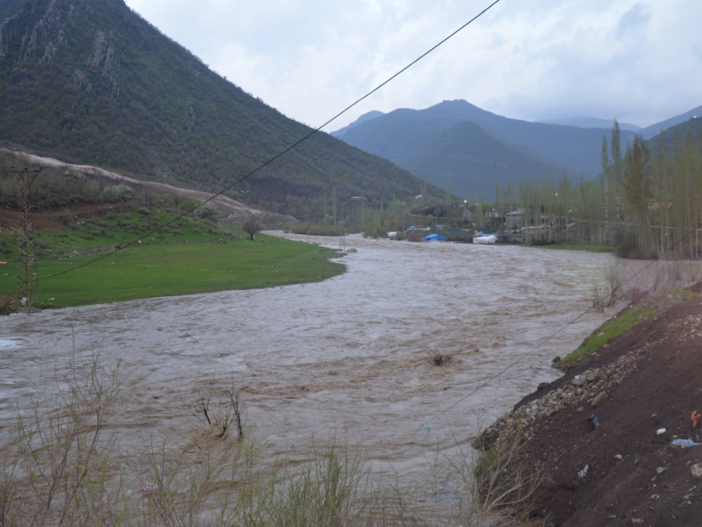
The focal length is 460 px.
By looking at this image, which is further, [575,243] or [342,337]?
[575,243]

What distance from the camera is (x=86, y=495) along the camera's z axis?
421 centimetres

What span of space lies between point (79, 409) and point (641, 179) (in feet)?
108

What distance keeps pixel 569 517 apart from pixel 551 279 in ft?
69.4

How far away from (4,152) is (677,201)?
212 ft

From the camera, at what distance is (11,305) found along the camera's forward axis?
50.1ft

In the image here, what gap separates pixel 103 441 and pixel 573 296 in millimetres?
16216

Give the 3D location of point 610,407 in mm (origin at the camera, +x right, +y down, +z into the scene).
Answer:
(2717, 1506, 4822)

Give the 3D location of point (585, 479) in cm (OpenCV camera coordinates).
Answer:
(194, 179, 382)

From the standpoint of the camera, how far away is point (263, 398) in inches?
312

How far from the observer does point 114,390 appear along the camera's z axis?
24.5 ft

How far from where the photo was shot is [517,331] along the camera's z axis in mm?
12025

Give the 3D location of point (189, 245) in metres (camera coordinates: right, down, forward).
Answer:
(-12.87, -1.40, 37.00)

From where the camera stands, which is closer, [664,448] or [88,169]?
[664,448]

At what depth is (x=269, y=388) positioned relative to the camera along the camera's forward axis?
8444 mm

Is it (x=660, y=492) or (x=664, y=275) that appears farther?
(x=664, y=275)

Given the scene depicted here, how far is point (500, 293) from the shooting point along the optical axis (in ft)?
61.5

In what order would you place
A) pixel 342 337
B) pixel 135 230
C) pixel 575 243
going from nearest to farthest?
pixel 342 337 → pixel 135 230 → pixel 575 243

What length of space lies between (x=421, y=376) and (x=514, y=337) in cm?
367

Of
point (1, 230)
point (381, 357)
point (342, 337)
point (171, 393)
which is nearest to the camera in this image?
point (171, 393)

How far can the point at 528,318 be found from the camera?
1355cm

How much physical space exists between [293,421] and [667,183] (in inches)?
1326

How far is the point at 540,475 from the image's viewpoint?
4.23 m
